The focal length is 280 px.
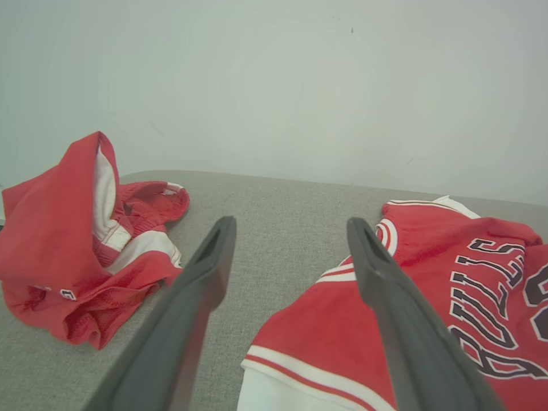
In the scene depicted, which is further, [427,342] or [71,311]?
[71,311]

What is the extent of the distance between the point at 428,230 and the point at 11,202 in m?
0.413

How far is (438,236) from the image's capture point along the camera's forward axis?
0.279 metres

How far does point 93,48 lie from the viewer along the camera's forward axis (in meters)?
0.574

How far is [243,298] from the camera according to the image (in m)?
0.242

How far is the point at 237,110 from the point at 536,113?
65.5 cm

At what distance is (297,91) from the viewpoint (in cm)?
58.6

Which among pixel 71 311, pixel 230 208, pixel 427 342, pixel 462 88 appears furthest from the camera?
pixel 462 88

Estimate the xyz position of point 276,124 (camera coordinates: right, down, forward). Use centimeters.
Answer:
(0.6, -18.1, 62.0)

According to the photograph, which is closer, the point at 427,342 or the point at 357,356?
the point at 427,342

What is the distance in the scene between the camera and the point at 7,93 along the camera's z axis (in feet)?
2.042

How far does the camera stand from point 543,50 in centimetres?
51.8

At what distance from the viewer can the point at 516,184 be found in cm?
63.8

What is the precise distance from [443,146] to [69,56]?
33.15 inches

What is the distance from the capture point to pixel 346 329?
0.201 metres

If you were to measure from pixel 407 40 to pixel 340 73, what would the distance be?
5.54 inches

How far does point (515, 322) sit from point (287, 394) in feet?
0.657

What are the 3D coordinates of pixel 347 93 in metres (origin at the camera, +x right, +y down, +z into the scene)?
(0.155, -0.238, 0.582)

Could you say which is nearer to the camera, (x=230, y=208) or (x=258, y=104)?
(x=230, y=208)

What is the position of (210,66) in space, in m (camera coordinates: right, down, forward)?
(-0.131, -0.288, 0.576)

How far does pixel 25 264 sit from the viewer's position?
0.620 feet

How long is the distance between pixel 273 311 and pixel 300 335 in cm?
3.8

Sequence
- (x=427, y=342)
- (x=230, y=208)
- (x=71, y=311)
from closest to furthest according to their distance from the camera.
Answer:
(x=427, y=342), (x=71, y=311), (x=230, y=208)
